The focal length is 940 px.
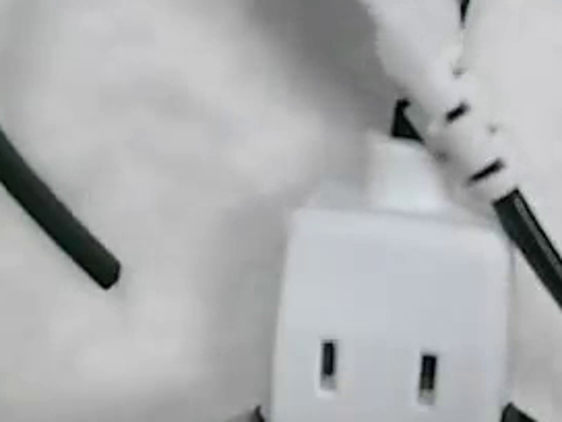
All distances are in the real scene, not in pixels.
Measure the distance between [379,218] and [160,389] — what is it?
3.8 cm

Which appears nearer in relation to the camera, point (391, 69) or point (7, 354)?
point (391, 69)

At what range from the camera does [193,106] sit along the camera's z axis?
0.353 feet

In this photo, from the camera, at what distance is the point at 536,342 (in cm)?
11.7

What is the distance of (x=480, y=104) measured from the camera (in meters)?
0.100

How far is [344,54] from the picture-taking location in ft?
0.340

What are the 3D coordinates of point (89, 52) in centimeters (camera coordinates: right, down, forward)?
(-2.1, -1.7, 10.6)

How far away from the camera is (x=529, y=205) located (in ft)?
0.358

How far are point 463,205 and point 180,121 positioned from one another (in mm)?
34

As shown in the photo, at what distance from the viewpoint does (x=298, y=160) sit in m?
0.110

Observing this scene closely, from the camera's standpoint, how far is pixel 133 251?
0.115 m

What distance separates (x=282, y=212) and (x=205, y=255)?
11mm

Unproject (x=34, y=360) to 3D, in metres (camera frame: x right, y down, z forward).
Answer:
(-0.031, 0.019, 0.121)

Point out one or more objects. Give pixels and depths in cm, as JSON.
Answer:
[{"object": "white outlet socket", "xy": [387, 398], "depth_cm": 11.2}]

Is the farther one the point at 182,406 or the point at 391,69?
the point at 182,406

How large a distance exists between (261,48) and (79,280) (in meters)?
0.037

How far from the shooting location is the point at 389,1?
95 millimetres
